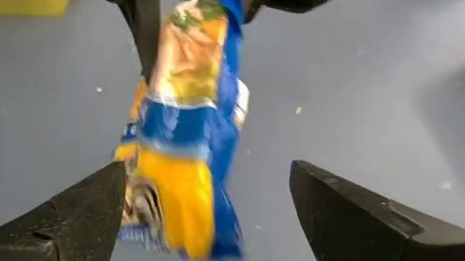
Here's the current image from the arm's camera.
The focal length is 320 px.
> how far left-right is the packet located at (188,126) relative to the hand
Left by 1.0 cm
> How far ahead of your fingertips is the packet located at (188,126), counting only the way the gripper faces?
1.4 cm
